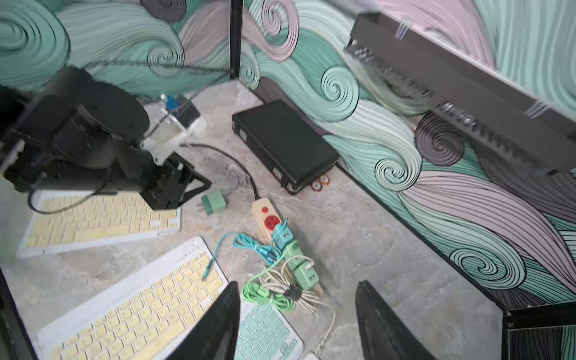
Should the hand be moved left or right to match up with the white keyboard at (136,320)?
Left.
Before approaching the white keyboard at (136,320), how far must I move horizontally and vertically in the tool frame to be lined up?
10.4 inches left, 10.4 inches down.
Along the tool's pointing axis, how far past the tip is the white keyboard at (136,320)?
5.5 inches.
